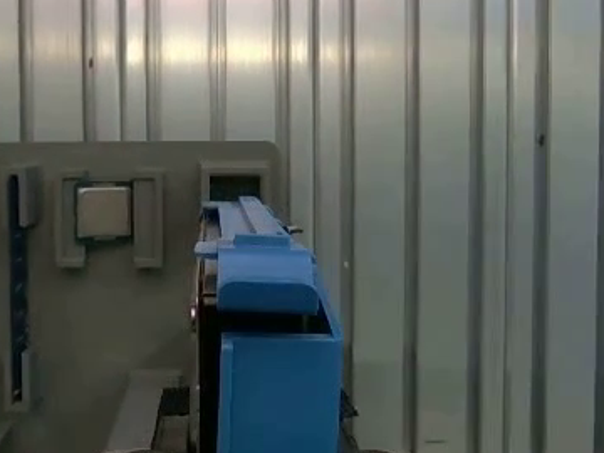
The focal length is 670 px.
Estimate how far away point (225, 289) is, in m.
0.12
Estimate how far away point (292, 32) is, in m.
0.41
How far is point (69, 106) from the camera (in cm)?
41.7
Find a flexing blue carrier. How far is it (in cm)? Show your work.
Location: (279, 410)
Opposite edges: (220, 349), (340, 339)
Size in the image = √((340 - 220)² + (349 - 339)²) = 120 px
True size ≈ 2.1 cm
Distance from the camera = focal length × true size / size in the image = 670 × 2.1 / 120 = 11.7 cm
